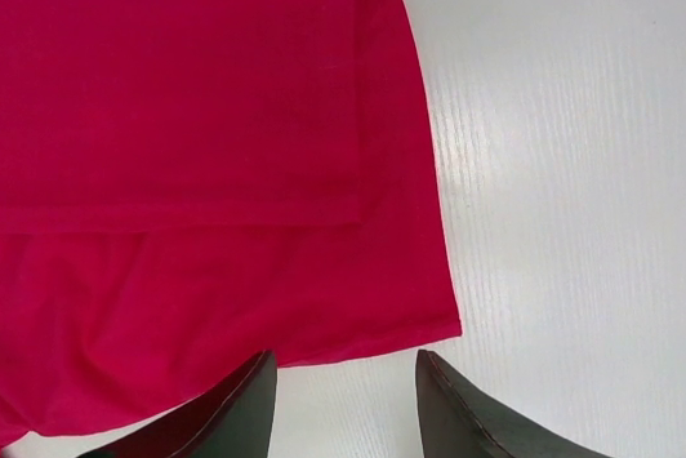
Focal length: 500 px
The along-axis distance from the fingertips to the red fabric @ <93, 307> works out to 0.130 m.
For the fingers to line up with the red fabric @ <93, 307>, the hand should shift 0.171 m to the left.
